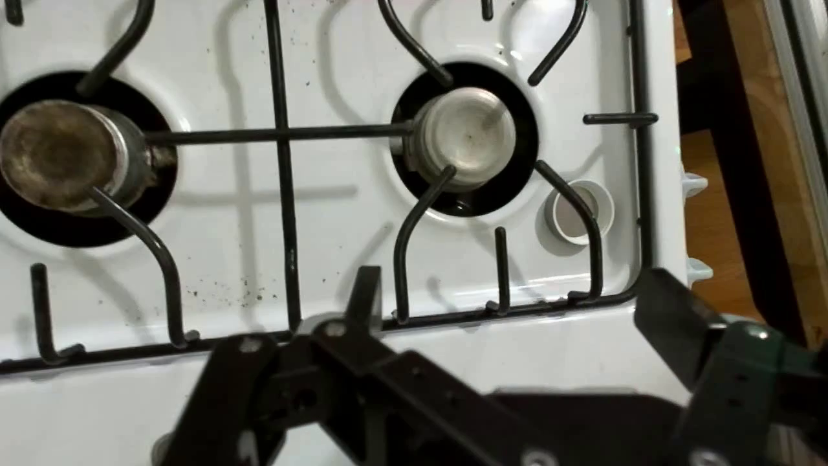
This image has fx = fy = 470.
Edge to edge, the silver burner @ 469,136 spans 0.065 m.
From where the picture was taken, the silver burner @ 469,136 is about 0.300 m away.
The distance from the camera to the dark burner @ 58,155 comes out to 0.262 m.
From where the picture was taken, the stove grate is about 0.299 m away.
